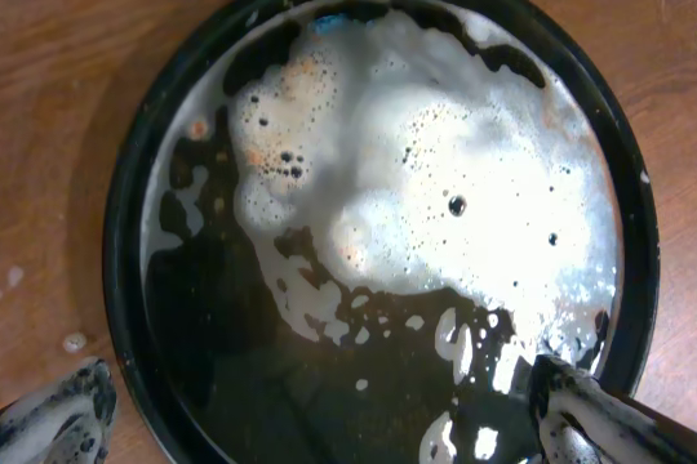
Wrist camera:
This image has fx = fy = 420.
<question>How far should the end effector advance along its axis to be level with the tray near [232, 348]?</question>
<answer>Something like 11.0 cm.</answer>
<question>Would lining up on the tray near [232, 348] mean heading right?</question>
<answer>nope</answer>
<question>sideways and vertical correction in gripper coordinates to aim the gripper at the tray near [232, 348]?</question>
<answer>Move the gripper 5.0 cm to the left and 8.8 cm down.</answer>
